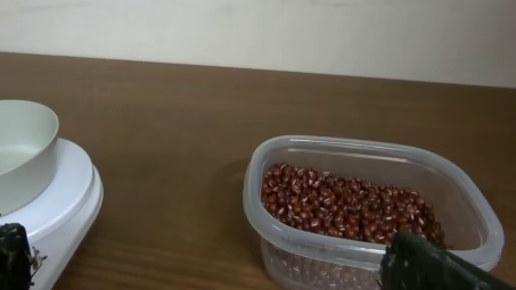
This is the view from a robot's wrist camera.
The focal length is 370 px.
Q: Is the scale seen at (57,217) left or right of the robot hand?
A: Left
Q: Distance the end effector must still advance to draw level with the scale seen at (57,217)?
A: Approx. 0.15 m
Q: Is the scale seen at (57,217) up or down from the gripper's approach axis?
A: Down
